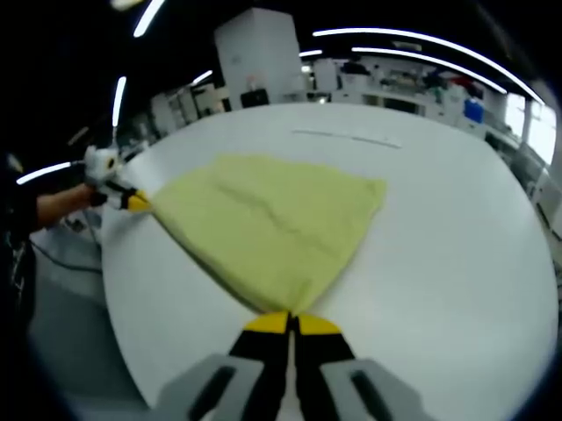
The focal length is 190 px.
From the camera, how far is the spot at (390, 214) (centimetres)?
18.9 centimetres

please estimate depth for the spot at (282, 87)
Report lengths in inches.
90.6 inches

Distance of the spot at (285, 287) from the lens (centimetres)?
13.2 centimetres

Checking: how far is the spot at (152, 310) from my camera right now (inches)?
5.6 inches

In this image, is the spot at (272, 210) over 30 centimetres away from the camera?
no

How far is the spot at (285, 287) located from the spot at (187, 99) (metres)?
6.741 metres

